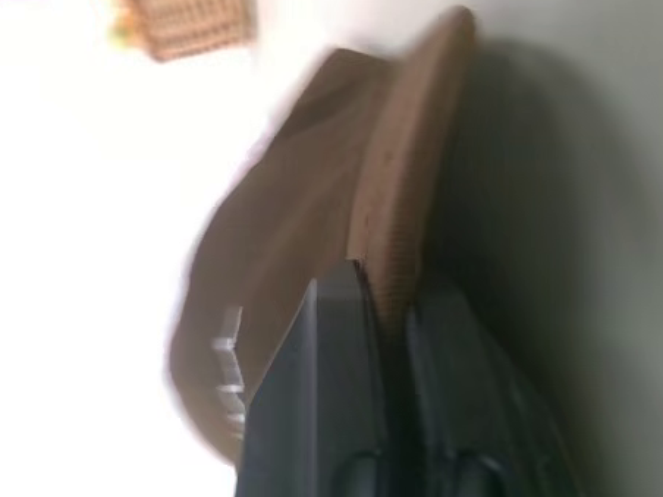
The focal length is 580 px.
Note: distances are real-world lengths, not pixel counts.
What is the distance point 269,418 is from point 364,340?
14 millimetres

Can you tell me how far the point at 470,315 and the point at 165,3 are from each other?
1.624 feet

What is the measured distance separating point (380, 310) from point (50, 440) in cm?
92.4

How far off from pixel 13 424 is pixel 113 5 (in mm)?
644

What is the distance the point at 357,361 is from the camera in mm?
66

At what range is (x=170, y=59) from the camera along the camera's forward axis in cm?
53.8

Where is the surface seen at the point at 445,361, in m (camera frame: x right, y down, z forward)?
(0.013, 0.013, 0.068)

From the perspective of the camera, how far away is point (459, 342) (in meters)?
0.070

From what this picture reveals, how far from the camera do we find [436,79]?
8.6 centimetres

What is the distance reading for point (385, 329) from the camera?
76 mm

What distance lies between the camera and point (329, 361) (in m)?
0.067

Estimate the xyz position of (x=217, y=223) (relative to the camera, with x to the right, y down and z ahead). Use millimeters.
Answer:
(-35, -8, 176)

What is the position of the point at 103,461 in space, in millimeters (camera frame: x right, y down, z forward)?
(-346, 323, 874)

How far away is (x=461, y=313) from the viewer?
2.88 inches

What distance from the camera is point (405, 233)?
0.079m

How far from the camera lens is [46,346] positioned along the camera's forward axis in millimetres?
816
